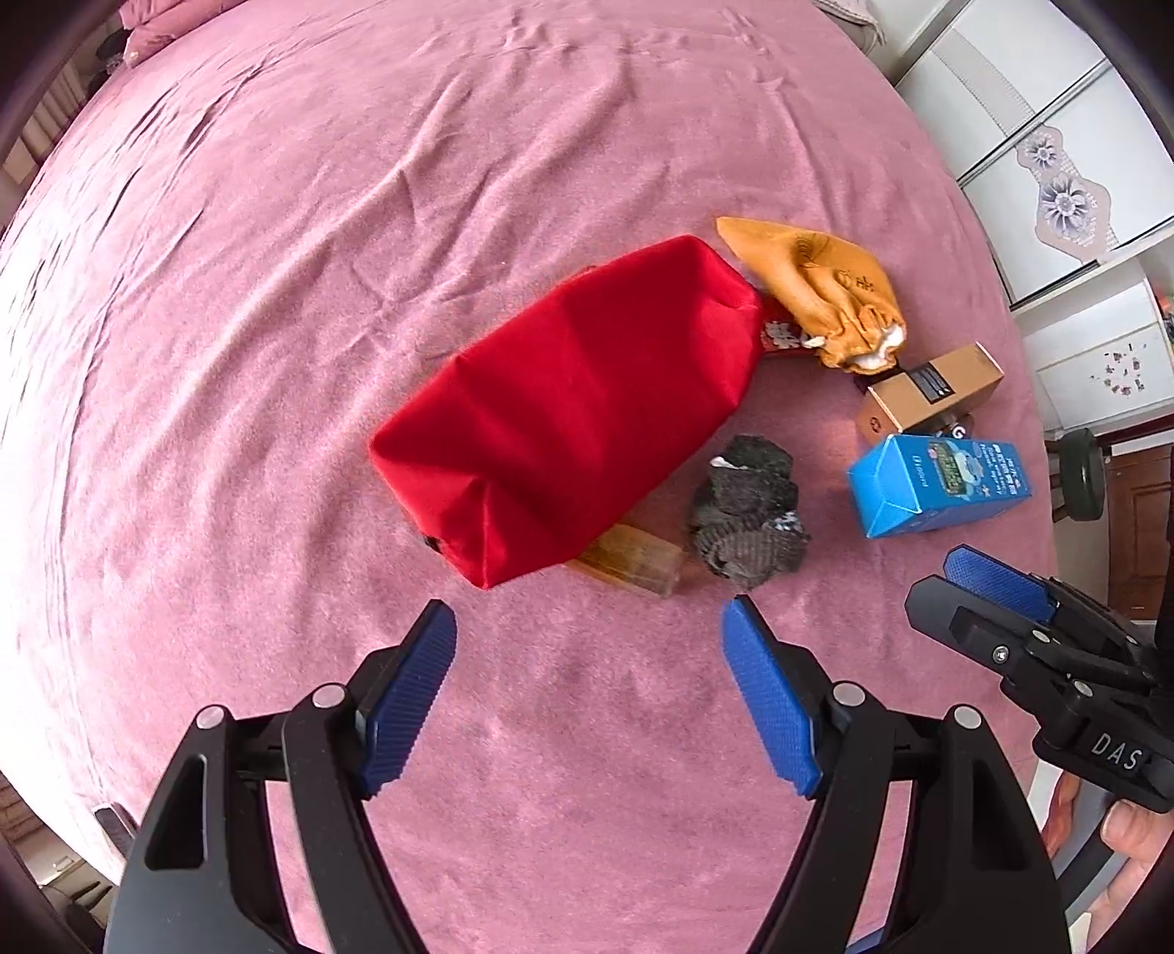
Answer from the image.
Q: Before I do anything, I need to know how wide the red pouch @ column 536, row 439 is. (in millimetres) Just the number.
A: 95
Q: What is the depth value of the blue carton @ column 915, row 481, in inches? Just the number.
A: 7.5
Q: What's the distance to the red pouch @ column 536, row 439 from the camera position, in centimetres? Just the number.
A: 17.6
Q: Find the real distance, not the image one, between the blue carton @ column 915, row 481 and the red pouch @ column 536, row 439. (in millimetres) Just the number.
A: 192
